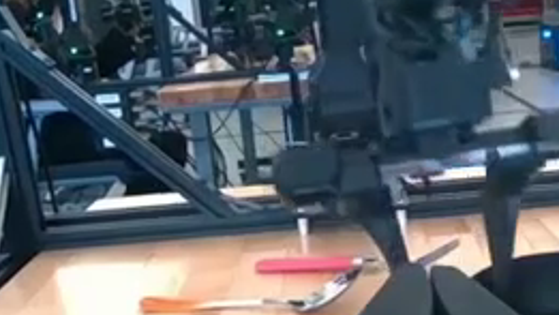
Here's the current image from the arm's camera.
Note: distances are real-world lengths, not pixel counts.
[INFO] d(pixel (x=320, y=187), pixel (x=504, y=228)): 116 mm
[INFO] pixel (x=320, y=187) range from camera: 394 mm
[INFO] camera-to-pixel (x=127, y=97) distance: 1979 mm
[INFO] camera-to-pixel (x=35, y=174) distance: 785 mm
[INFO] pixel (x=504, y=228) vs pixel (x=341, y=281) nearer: pixel (x=504, y=228)
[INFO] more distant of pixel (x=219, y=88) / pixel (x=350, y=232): pixel (x=219, y=88)
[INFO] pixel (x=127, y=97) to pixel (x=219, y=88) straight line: 259 mm
